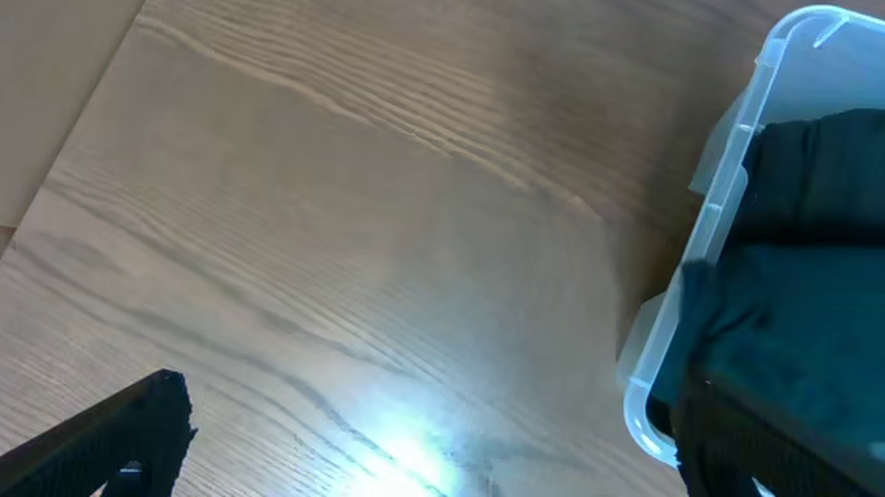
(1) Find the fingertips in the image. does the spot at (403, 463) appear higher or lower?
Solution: Lower
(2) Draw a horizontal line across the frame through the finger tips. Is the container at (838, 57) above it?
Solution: Yes
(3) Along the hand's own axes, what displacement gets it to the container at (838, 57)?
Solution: Right by 0.268 meters / up by 0.022 meters / forward by 0.262 meters
